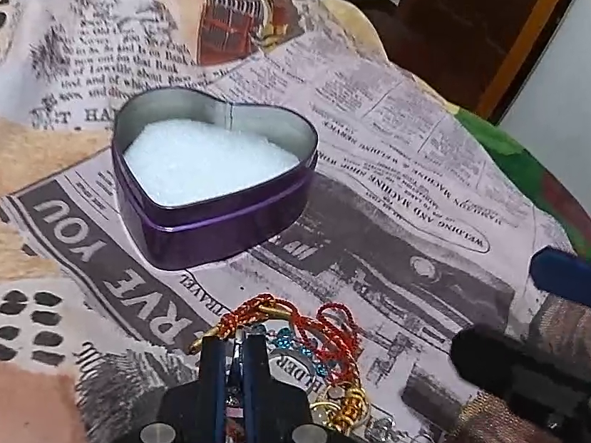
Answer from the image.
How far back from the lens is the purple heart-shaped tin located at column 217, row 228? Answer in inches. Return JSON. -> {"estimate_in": 7.1}
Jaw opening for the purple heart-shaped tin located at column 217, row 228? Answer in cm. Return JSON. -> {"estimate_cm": 8.9}
